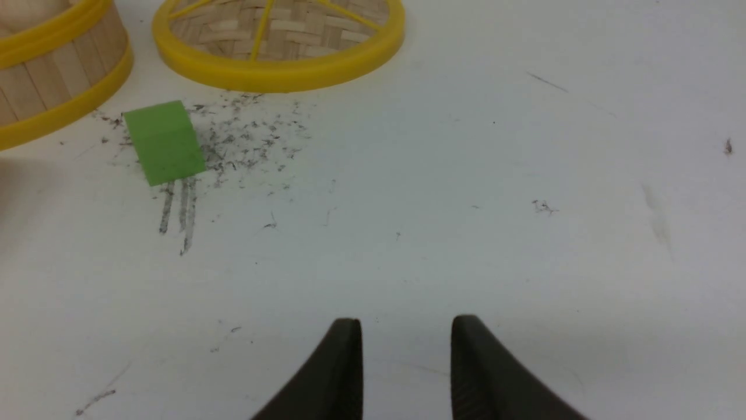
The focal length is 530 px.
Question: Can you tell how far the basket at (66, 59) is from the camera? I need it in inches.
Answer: ~14.0 in

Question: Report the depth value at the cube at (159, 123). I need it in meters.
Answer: ~0.315 m

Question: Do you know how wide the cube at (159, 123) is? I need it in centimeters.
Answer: ~3.4 cm

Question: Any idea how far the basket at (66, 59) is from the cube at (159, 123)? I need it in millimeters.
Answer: ~104 mm

